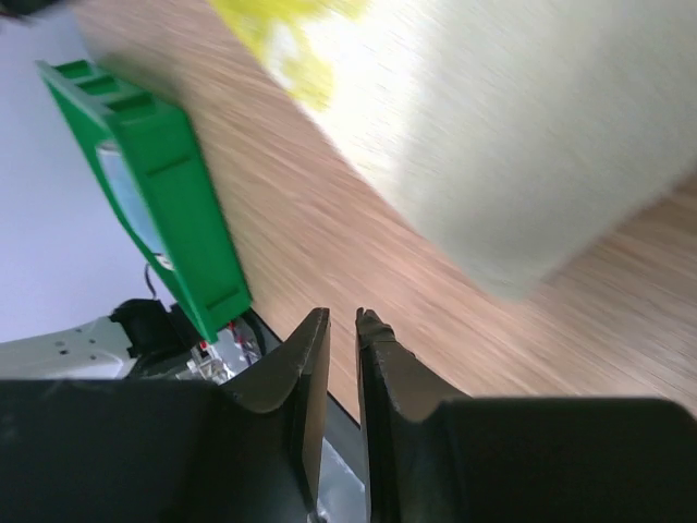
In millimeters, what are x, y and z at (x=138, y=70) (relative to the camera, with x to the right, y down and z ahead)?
(-201, -182, 403)

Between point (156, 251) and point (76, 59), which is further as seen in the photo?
point (76, 59)

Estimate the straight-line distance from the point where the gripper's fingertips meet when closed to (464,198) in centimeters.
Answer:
5.8

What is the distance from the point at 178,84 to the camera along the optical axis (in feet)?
1.082

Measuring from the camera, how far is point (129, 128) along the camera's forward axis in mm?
313

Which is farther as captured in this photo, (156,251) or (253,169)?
(156,251)

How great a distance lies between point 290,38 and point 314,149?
0.213ft

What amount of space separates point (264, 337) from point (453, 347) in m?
0.346

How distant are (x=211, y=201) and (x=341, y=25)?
0.919ft

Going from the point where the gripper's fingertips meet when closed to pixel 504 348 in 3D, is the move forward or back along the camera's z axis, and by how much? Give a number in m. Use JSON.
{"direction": "forward", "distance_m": 0.020}

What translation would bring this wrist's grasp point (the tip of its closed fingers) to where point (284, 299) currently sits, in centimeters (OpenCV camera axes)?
(-5.5, 1.5, 22.7)

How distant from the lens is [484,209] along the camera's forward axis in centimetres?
14.2

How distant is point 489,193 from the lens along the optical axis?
0.137 m

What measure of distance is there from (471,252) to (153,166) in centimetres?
27.6

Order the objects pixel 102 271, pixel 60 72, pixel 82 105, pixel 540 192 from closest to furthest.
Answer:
pixel 540 192 < pixel 82 105 < pixel 60 72 < pixel 102 271

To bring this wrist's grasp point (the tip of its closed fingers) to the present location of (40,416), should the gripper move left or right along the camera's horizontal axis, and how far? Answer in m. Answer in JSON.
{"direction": "left", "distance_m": 0.021}

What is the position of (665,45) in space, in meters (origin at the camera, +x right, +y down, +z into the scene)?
(0.063, -0.043, 0.084)

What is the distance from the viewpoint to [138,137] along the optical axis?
0.319 m

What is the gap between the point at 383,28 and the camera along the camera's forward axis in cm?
12.2

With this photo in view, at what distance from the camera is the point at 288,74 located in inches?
6.39

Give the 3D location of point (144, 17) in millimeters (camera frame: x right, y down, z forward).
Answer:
(-156, -184, 319)

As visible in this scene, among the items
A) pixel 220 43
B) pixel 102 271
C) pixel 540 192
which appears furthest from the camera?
pixel 102 271

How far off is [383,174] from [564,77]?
0.067 meters

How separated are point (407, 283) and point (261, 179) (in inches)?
5.38

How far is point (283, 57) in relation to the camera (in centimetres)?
16.0

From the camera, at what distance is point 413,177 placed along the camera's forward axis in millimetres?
151

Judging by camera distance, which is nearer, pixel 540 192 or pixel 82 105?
pixel 540 192
